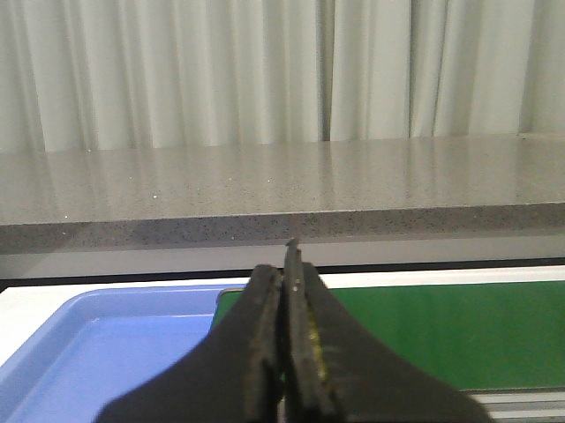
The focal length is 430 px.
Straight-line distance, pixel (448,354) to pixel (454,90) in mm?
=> Estimated: 979 millimetres.
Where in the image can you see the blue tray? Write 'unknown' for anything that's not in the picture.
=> (107,352)
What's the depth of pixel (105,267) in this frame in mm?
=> The camera is 635 millimetres from pixel (105,267).
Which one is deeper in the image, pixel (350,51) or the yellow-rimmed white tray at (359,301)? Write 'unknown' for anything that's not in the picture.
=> unknown
